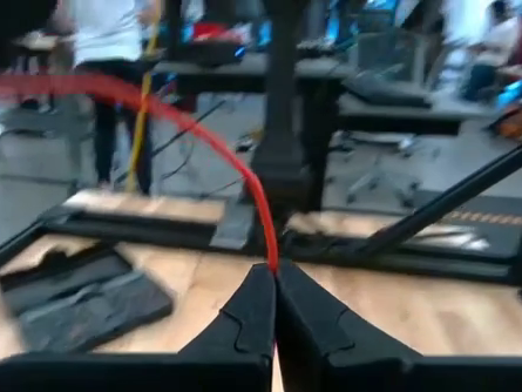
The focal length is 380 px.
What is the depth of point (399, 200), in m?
2.701
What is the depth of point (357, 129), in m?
0.890
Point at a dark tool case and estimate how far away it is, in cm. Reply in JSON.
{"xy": [80, 299], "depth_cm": 43.5}
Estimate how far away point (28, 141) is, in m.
3.748
